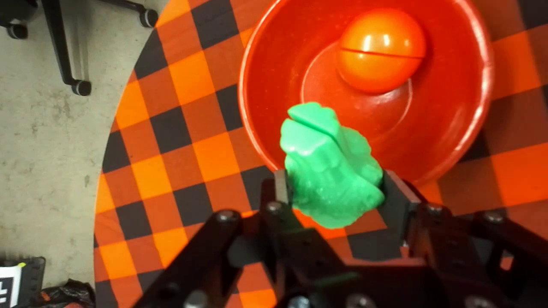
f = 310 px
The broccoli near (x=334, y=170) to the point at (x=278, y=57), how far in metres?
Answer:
0.142 m
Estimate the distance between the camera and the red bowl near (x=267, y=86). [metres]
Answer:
0.251 m
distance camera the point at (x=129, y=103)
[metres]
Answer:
0.334 m
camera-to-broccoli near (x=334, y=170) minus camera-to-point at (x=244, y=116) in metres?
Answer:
-0.096 m
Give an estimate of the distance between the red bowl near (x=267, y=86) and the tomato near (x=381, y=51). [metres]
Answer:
0.088 m
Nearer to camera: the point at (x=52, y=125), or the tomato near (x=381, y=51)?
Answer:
the tomato near (x=381, y=51)
